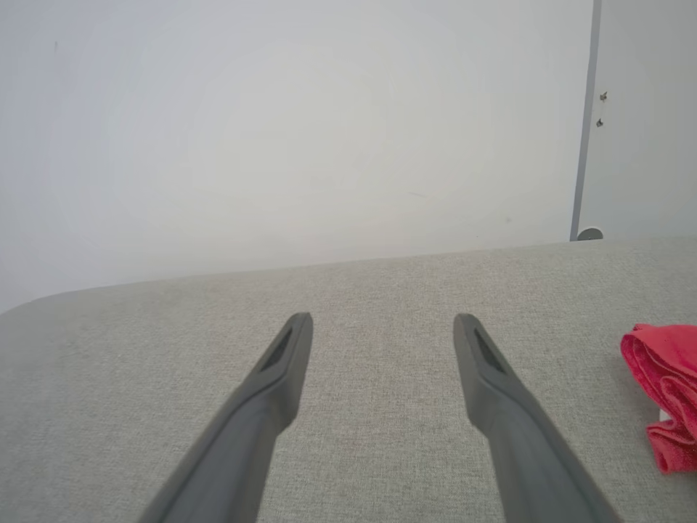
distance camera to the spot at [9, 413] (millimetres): 330
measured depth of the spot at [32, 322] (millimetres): 515
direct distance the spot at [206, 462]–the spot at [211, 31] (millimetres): 621
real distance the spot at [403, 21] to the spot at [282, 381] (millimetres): 537
